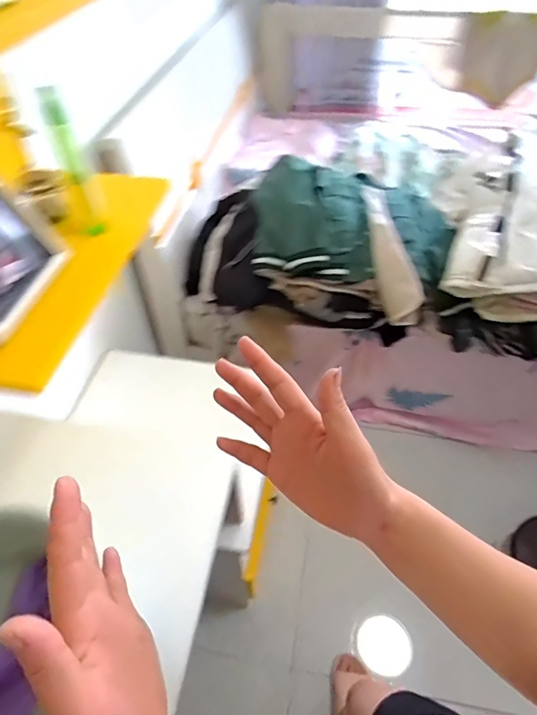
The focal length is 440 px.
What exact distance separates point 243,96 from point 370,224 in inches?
35.52

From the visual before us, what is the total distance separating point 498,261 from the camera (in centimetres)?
106.7

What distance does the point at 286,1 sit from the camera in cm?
173.3

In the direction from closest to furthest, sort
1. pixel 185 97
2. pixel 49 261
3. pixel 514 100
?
pixel 49 261, pixel 185 97, pixel 514 100

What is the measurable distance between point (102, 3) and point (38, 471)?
4.855 feet

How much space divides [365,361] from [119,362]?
0.766m

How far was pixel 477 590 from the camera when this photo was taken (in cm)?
31.2

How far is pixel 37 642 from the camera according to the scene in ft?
0.650

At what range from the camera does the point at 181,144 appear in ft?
5.570

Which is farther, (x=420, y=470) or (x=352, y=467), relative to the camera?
(x=420, y=470)

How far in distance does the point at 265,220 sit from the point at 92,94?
33.57 inches

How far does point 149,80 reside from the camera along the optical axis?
5.141 feet

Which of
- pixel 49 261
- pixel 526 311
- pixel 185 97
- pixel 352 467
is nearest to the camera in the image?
pixel 352 467

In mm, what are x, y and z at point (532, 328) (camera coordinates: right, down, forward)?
(686, -76, 1150)

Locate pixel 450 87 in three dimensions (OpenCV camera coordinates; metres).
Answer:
(0.779, -1.156, 1.892)

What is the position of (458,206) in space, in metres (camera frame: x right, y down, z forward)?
(0.519, -0.415, 1.211)

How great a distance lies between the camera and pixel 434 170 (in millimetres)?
1728

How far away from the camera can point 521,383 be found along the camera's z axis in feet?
4.482

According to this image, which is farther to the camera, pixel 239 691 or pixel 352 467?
pixel 239 691

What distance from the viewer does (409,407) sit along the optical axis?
1.585m

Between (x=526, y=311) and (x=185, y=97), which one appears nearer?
(x=526, y=311)

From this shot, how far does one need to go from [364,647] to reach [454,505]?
2.345 ft

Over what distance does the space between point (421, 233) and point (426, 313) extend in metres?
0.225
